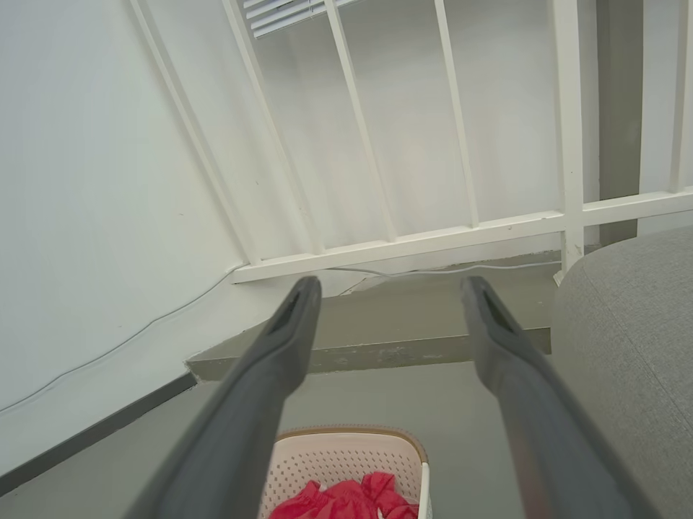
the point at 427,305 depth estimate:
86.5 cm
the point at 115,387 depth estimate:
91.5 cm
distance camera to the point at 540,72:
77.8 cm
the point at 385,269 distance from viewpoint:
108.3 cm
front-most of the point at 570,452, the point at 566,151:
the point at 570,452
